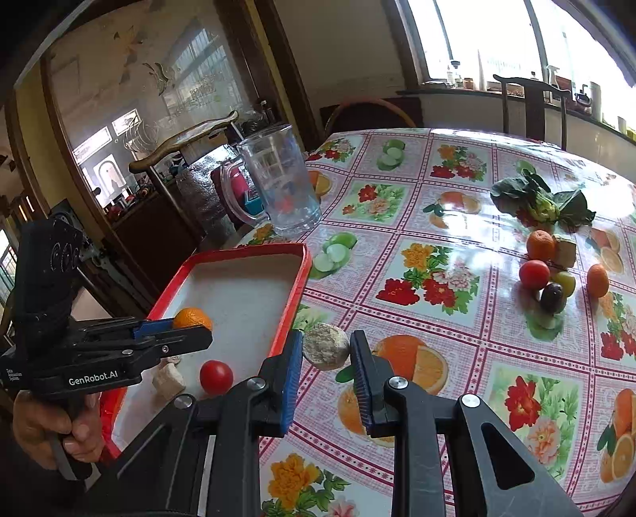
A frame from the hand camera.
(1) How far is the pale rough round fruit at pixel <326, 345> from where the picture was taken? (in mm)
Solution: 117 mm
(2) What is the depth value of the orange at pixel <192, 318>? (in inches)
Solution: 6.5 in
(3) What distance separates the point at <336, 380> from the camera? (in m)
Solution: 0.182 m
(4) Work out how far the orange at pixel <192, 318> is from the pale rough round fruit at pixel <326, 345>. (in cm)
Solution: 11.3 cm
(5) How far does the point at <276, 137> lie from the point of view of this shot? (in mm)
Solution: 263 mm
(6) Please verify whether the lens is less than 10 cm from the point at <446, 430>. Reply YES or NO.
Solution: YES
